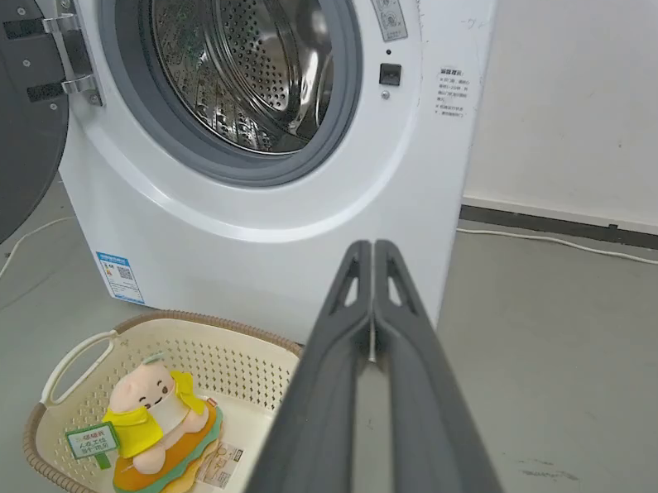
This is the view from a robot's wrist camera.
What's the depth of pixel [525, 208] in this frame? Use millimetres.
around 972 mm
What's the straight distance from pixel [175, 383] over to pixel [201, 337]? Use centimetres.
around 8.0 cm
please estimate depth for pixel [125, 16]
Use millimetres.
around 505 mm
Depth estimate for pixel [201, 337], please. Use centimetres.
around 60.2 cm
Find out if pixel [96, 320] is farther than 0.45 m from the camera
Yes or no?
yes
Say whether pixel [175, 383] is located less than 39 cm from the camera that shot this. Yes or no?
no
